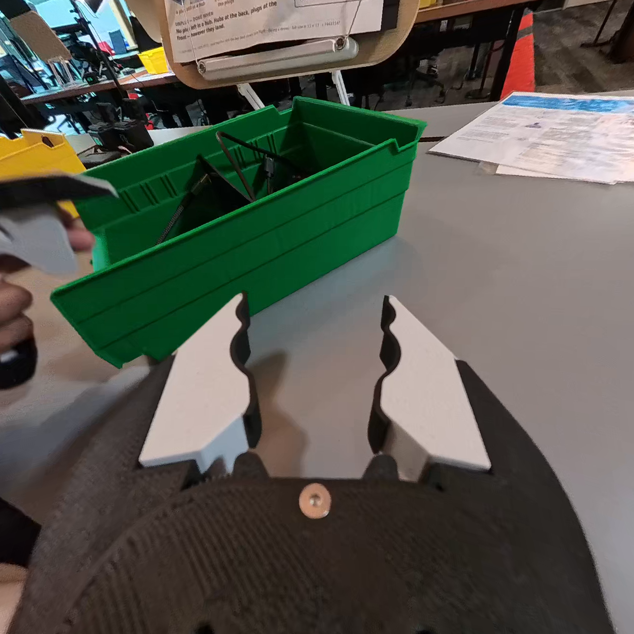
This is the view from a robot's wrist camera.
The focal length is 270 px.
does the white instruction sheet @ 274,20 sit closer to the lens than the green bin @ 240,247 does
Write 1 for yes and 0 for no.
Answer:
0
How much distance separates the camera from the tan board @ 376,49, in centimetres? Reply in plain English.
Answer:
The tan board @ 376,49 is at a depth of 30.0 cm.
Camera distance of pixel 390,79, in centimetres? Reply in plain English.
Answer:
Measured from the camera, pixel 390,79 is 187.9 cm away.
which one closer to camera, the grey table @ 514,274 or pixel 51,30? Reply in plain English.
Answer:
Between the grey table @ 514,274 and pixel 51,30, the one more in the foreground is the grey table @ 514,274.
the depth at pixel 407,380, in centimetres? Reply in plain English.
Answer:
Pixel 407,380 has a depth from the camera of 8.0 cm.
